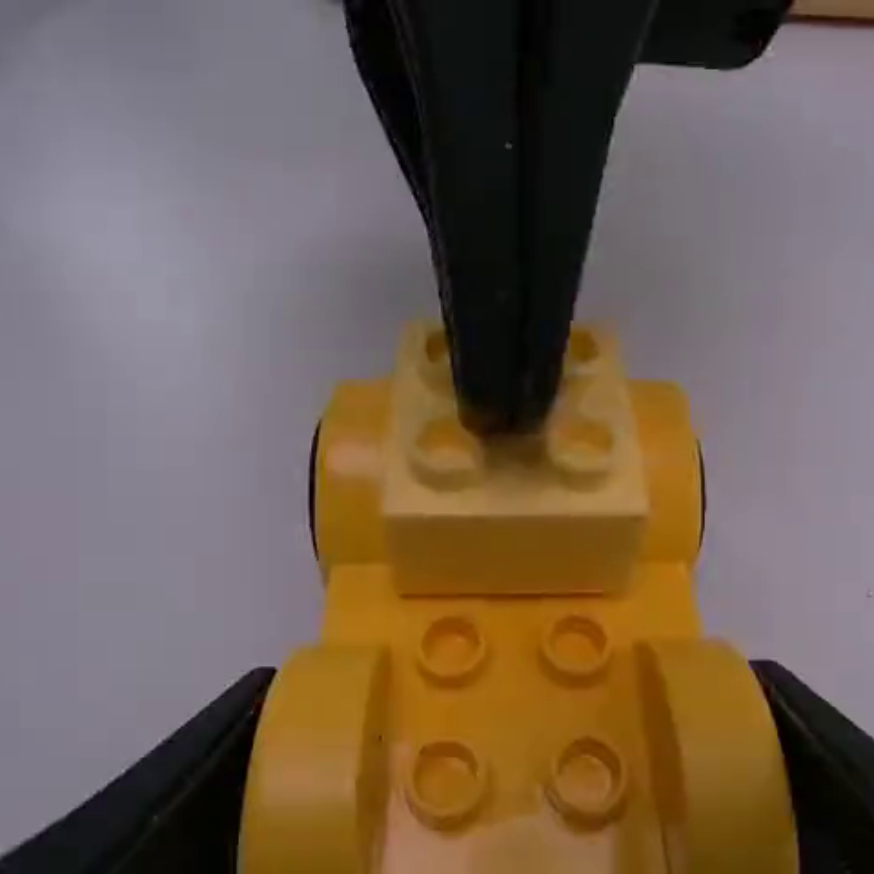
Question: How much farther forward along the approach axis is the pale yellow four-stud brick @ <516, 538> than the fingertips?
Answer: About 0.2 inches

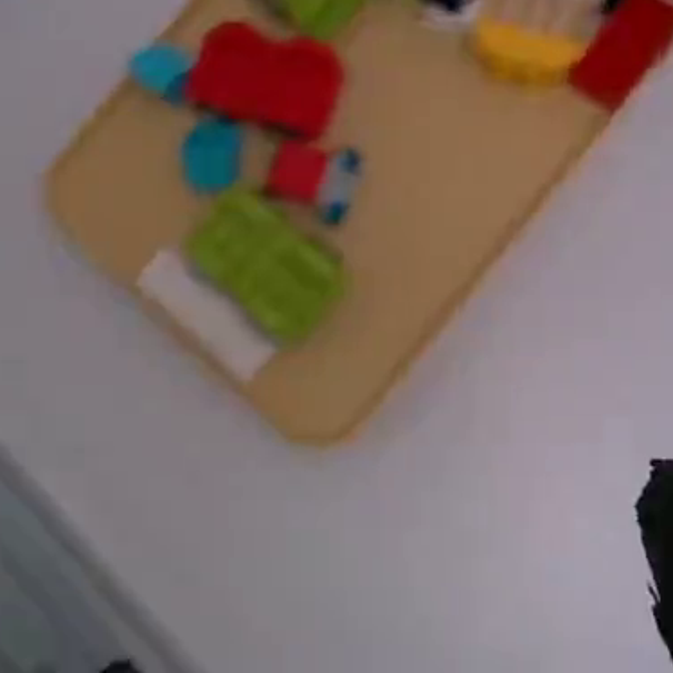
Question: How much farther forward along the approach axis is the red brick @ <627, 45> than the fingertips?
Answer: About 13.4 inches

